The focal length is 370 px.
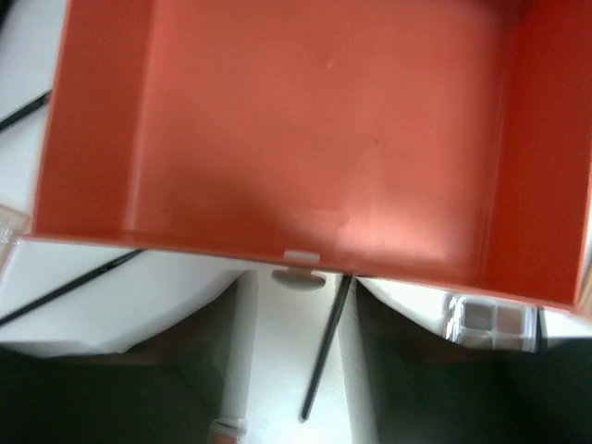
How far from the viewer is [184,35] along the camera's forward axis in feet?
0.587

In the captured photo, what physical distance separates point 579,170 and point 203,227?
5.98 inches

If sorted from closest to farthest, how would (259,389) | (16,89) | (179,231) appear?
(179,231) → (259,389) → (16,89)

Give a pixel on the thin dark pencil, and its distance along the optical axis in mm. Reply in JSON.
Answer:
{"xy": [324, 342], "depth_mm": 239}

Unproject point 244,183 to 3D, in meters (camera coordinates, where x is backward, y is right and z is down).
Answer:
(-0.176, -0.028, -0.021)

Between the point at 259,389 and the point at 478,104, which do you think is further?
the point at 259,389

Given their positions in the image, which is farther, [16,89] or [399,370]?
[16,89]

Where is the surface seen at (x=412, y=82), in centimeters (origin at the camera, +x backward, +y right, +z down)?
(-18.0, 5.4, -7.2)

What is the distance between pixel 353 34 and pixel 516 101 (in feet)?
0.277

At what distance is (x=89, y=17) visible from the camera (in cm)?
13.4

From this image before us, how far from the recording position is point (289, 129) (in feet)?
0.588

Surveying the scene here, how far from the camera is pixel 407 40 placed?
180 millimetres

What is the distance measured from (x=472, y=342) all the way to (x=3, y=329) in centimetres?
31.1

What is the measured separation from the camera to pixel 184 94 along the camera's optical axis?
0.177 m

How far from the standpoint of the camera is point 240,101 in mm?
179

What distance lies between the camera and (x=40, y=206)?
12.0 centimetres

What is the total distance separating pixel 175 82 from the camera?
6.98 inches

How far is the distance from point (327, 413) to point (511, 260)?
152 mm
